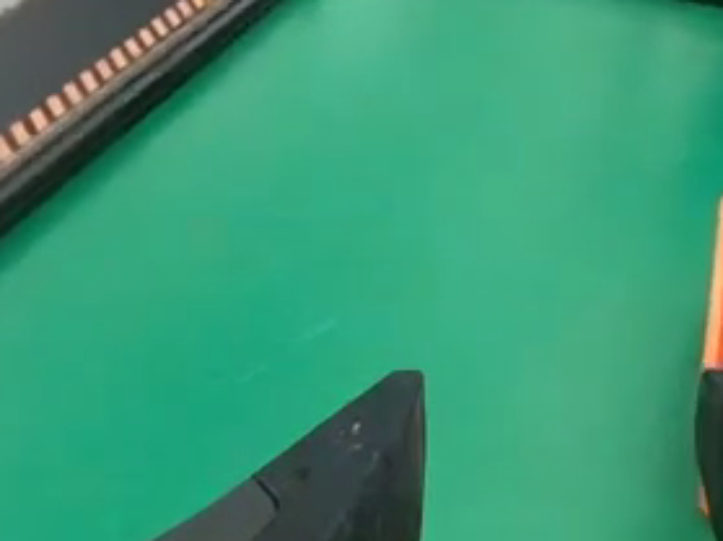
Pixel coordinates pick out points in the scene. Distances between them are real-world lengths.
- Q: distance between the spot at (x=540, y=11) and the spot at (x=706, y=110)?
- approx. 0.165 m
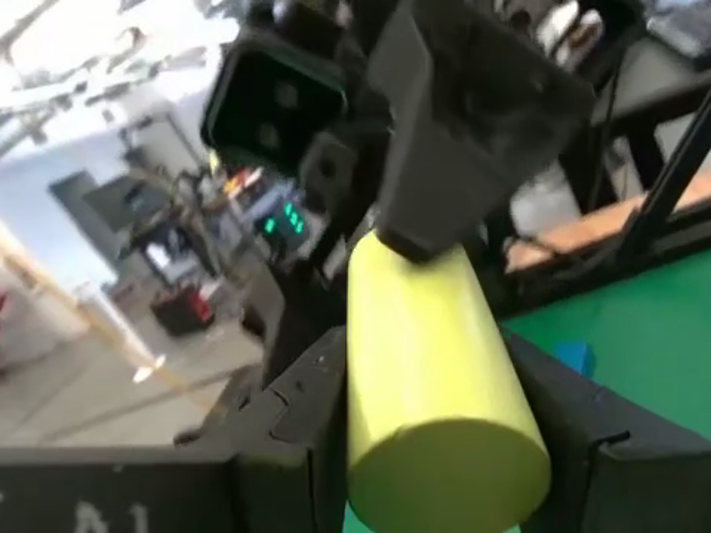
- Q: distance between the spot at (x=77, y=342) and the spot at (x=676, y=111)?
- approx. 5.294 m
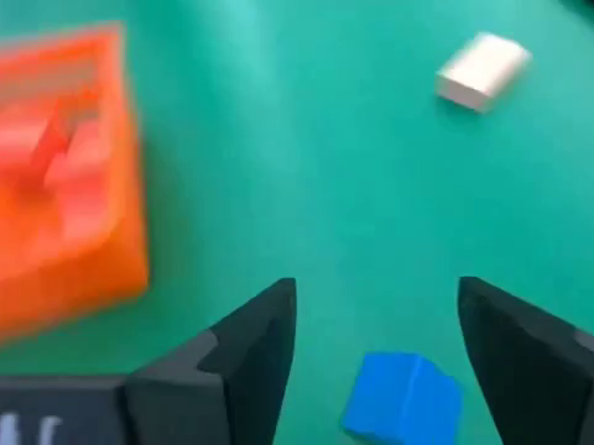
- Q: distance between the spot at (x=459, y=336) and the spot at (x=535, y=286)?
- approx. 0.043 m
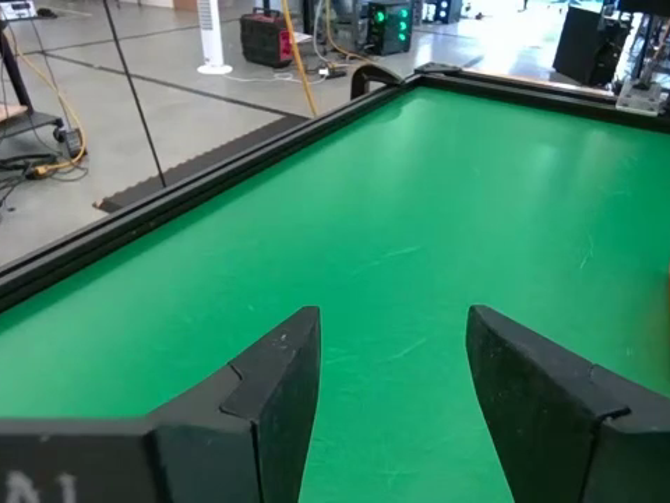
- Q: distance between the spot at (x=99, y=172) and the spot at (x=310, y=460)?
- approx. 2.365 m
